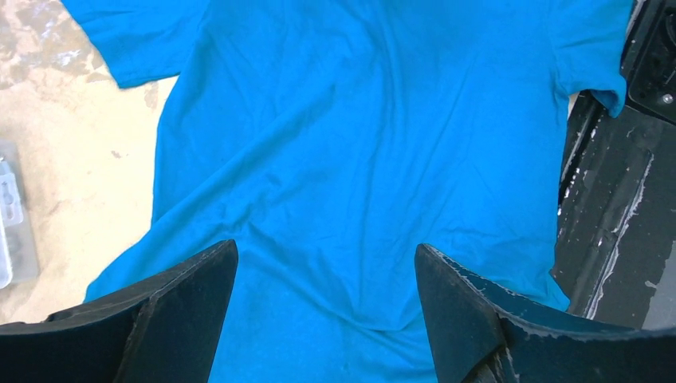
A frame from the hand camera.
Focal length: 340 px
Input: Tell me how far into the scene the surface at (84, 167) sits, measured from the camera.
Output: 315 mm
Input: what is distance between the surface at (256, 211) and the surface at (282, 74)
Output: 135 mm
Input: Compute the depth of the surface at (256, 211) in camera coordinates.
Output: 317 mm
Input: Tell me how far into the scene the surface at (98, 115) sits, measured from the camera.
Output: 322 mm
Input: How far is the surface at (74, 227) from me, looking through this camera?
Output: 307 mm
Input: How far off is the surface at (658, 250) from whoever took this picture?
Output: 327 mm
